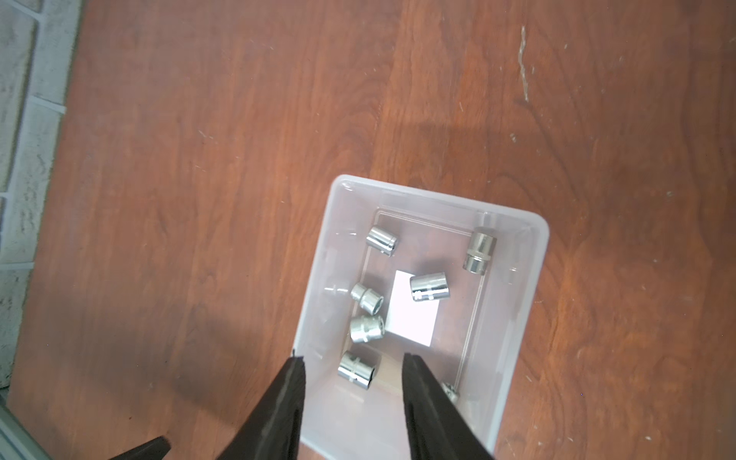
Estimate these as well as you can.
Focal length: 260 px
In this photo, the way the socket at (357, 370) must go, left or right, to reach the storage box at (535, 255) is right.
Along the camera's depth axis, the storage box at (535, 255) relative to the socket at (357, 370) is closer.
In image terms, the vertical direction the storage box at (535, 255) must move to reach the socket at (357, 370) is down.
